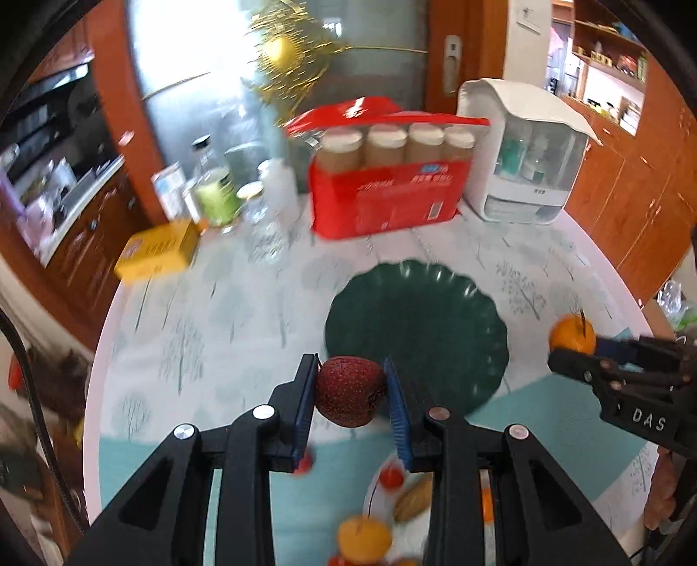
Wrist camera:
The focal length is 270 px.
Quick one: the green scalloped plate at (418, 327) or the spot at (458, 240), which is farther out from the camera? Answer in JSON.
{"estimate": "spot at (458, 240)"}
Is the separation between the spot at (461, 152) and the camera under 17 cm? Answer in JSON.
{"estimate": false}
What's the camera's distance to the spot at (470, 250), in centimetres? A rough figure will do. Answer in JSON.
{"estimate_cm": 44}
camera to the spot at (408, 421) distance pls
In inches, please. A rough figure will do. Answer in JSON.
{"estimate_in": 3}
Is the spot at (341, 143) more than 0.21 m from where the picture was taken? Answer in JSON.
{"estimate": true}
